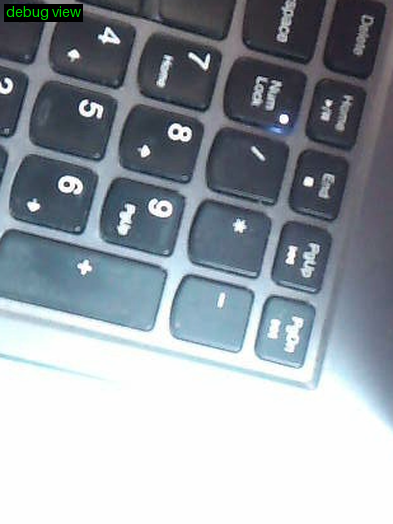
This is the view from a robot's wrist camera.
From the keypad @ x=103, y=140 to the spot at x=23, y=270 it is 0.03 metres.
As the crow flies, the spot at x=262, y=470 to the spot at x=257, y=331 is 0.04 metres.
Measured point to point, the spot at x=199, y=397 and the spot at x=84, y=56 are 0.07 metres apart.
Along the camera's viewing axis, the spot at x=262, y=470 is 0.14 metres out.
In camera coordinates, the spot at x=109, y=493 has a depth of 0.14 metres.
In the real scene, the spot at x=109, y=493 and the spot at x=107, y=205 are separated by 0.07 metres, point to point.
